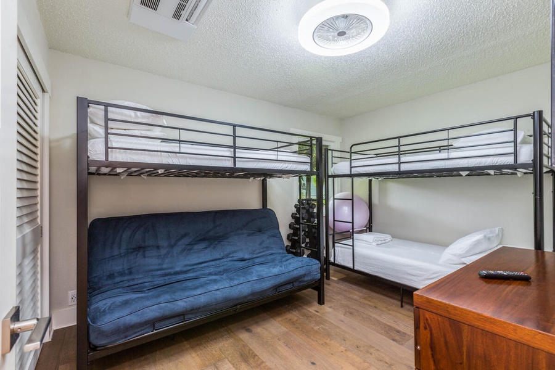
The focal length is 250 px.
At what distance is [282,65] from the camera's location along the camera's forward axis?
8.09ft

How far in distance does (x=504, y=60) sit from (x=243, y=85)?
101 inches

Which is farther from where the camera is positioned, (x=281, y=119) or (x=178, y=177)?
(x=281, y=119)

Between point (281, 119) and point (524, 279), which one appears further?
point (281, 119)

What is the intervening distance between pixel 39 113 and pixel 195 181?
54.1 inches

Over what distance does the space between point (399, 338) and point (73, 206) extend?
2905mm

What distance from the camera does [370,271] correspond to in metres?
2.80

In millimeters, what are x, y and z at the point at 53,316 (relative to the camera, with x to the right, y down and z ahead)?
(-1881, 1105, 2135)

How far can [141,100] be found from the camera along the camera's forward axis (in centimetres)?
255

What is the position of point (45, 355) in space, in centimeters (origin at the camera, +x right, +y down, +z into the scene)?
(-166, 122, 181)

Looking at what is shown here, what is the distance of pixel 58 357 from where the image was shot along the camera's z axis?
1.79 meters

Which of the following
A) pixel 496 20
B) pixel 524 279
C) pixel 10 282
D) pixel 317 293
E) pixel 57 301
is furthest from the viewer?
pixel 317 293

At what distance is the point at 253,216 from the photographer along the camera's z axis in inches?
117

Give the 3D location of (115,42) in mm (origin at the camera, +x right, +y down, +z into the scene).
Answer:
(-1317, -1157, 2062)

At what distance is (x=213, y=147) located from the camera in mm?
2100

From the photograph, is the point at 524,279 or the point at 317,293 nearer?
the point at 524,279

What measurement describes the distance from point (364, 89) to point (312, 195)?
1643mm

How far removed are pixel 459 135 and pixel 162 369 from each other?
3632mm

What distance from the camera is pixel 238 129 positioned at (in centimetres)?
317

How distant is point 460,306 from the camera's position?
2.64ft

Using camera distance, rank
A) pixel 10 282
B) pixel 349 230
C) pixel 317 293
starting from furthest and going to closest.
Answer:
pixel 349 230
pixel 317 293
pixel 10 282

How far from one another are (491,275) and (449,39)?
1873 mm

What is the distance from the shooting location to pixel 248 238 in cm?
279
